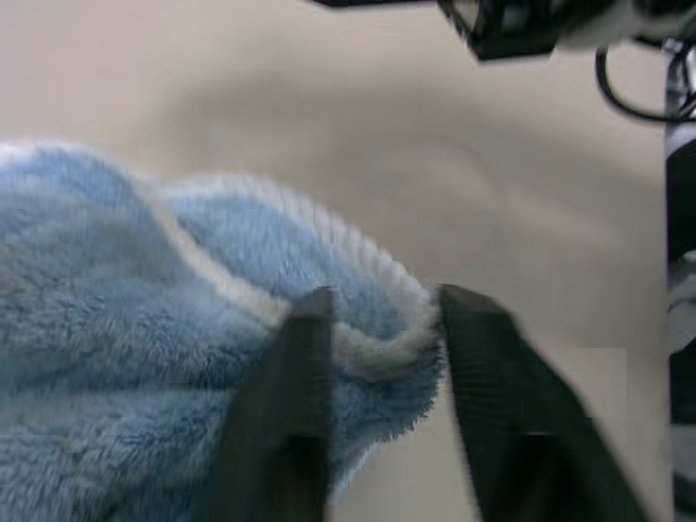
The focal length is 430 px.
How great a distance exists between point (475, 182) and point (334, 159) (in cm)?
7.7

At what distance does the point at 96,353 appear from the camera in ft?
0.244

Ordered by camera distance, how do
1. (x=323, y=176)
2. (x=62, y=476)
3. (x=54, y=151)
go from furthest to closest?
(x=323, y=176), (x=54, y=151), (x=62, y=476)

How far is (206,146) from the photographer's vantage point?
20.2 cm

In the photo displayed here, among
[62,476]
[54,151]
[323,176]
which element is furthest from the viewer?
[323,176]

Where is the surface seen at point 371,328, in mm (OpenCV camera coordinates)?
(5, 15, 99)

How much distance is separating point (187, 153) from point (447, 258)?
128 mm

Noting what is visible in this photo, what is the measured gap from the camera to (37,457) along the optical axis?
0.061 meters

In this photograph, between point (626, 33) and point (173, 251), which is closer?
point (173, 251)

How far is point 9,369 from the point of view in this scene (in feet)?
0.225

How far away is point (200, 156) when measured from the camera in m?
0.197

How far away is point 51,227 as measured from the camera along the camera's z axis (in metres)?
0.081

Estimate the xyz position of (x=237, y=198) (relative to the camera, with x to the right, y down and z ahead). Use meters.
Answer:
(-0.031, -0.018, 0.121)

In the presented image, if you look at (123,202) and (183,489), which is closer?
(183,489)

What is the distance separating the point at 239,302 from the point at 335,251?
1.10 inches

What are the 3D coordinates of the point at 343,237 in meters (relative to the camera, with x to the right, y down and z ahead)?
(-0.001, -0.007, 0.118)

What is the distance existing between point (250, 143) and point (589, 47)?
0.483ft

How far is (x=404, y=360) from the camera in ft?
0.298

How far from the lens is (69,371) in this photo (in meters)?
0.072

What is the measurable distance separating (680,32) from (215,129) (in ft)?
0.648

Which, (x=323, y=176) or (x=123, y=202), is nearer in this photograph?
(x=123, y=202)

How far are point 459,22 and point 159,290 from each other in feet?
0.421

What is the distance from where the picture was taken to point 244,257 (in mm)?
108
